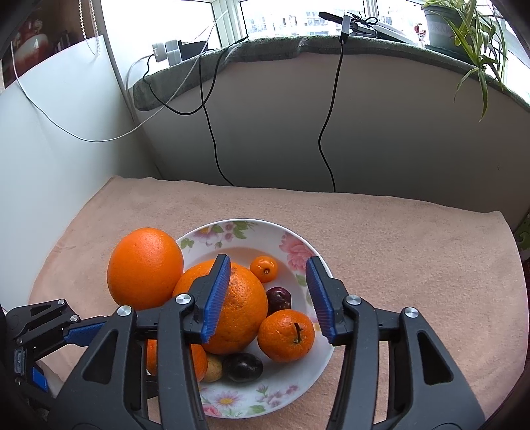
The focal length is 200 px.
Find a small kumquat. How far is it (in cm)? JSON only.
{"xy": [264, 269], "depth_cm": 16.3}
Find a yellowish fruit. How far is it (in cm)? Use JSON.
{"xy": [212, 369], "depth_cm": 10.6}
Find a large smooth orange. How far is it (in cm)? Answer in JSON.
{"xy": [144, 268], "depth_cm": 12.2}
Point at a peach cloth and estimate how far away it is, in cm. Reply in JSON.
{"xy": [414, 248], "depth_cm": 17.2}
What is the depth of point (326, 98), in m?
0.28
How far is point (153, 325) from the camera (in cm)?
6.4
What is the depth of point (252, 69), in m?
0.28
